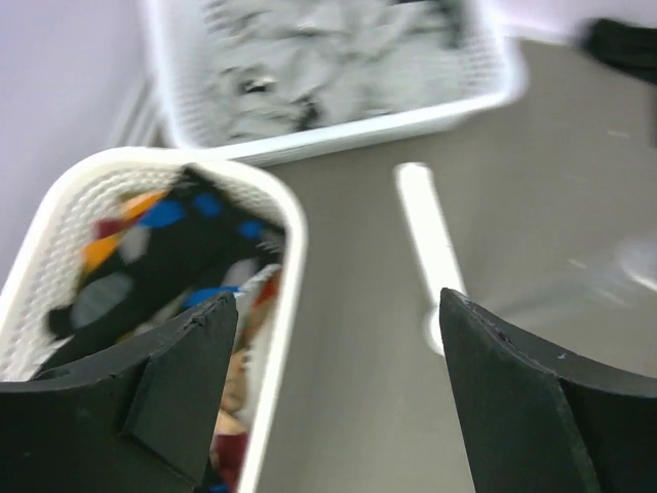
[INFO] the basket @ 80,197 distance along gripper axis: 20.1 cm
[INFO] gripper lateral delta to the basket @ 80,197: 24.8 cm left
